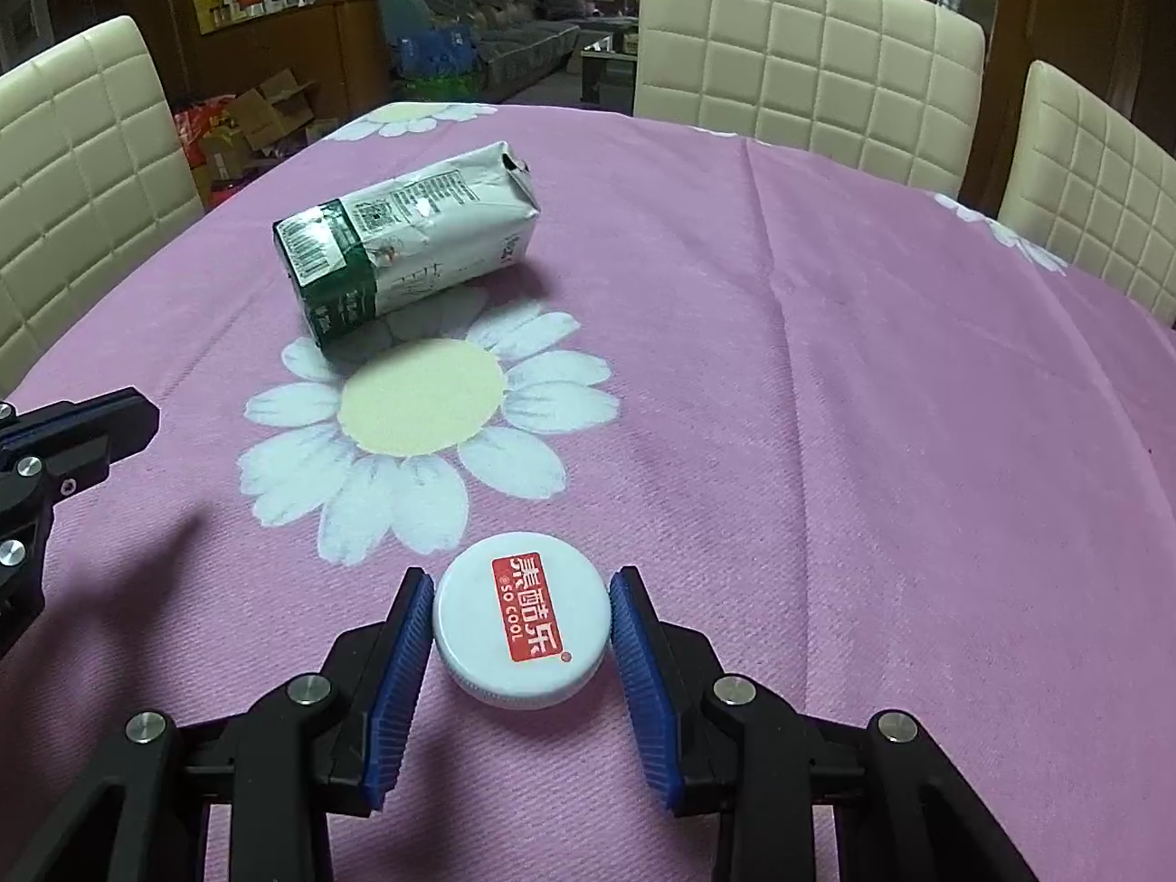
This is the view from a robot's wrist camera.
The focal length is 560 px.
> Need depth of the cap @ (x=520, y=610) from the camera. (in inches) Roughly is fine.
I'd say 4 inches.
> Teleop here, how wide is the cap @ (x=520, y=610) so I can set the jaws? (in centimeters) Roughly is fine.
Somewhere near 3 centimeters.
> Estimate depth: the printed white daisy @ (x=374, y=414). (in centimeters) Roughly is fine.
It's about 19 centimeters away.
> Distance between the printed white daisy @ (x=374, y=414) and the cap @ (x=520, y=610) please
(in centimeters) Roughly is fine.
Straight line: 11 centimeters.
